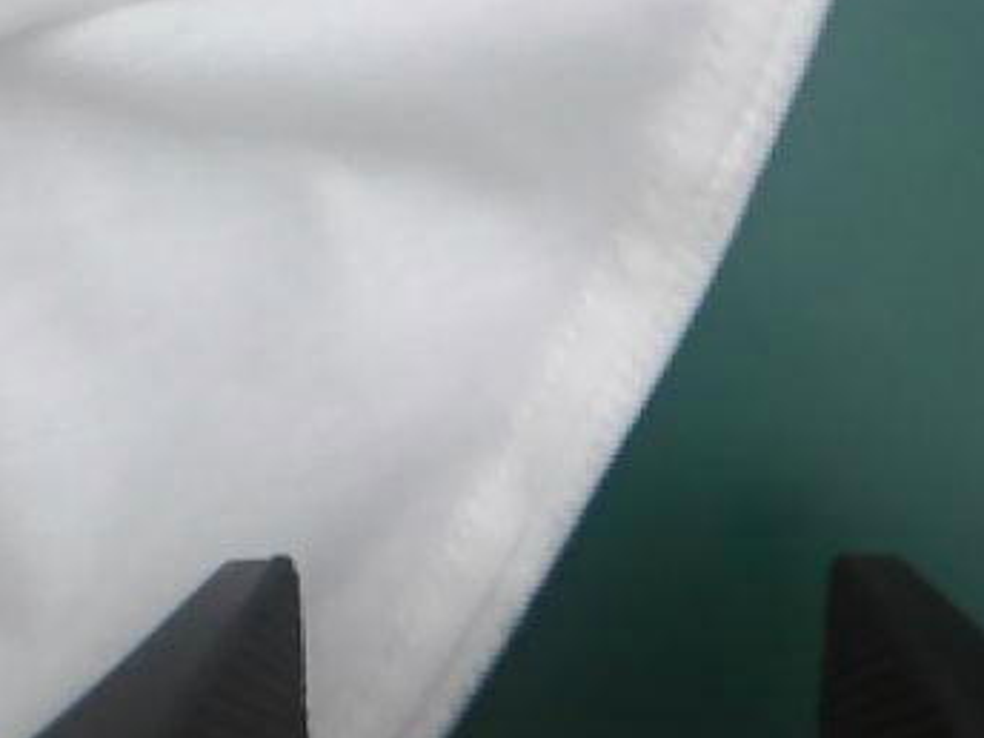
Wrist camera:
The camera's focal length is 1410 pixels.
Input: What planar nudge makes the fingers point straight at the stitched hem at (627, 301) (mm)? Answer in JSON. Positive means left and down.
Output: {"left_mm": -8, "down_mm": -22}
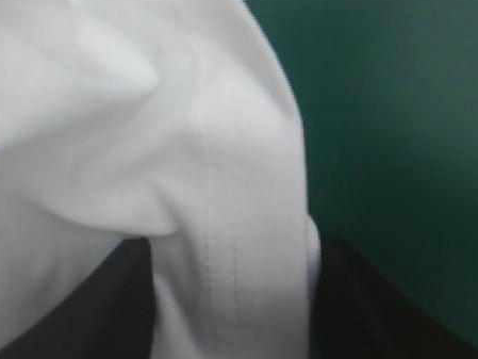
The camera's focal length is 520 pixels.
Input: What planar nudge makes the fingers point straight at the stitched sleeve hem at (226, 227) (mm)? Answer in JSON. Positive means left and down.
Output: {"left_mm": 1, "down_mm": -13}
